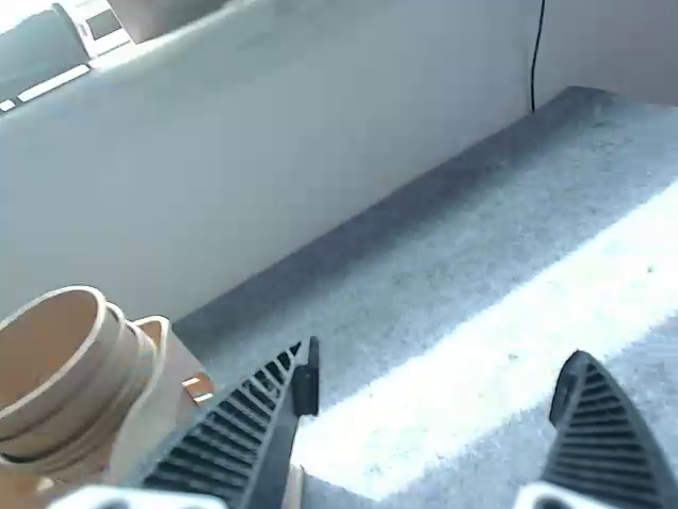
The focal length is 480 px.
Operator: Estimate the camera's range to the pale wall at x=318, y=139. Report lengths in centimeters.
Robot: Around 54 centimeters
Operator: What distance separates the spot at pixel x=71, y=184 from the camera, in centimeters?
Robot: Around 47 centimeters
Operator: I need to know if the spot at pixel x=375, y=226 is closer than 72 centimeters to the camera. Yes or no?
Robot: Yes
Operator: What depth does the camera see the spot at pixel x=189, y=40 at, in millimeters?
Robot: Around 450 millimeters
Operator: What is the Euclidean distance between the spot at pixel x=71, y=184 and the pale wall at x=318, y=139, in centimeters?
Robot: Around 25 centimeters
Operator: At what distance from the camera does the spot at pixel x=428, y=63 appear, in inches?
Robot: Around 21 inches
